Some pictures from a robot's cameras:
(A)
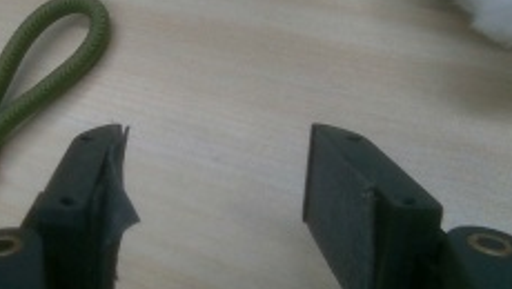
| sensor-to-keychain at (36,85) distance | 15.0cm. |
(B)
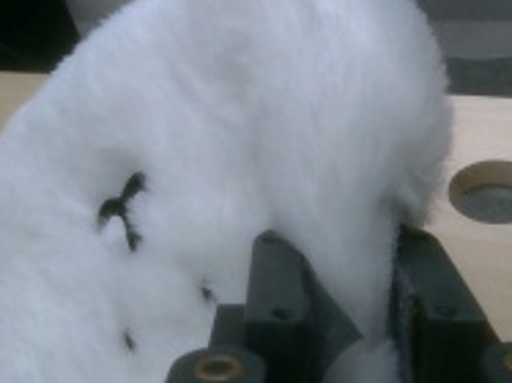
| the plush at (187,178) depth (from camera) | 12.0cm. |
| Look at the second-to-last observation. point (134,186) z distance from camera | 14.5cm. |
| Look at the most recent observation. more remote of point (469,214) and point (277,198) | Point (469,214). |
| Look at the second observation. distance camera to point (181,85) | 11.7cm. |
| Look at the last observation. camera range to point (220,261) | 11.6cm. |
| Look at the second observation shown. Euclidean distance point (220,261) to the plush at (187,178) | 1.8cm. |
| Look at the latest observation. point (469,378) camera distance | 7.2cm. |
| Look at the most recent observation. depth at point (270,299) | 8.0cm. |
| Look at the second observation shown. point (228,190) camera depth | 11.2cm. |
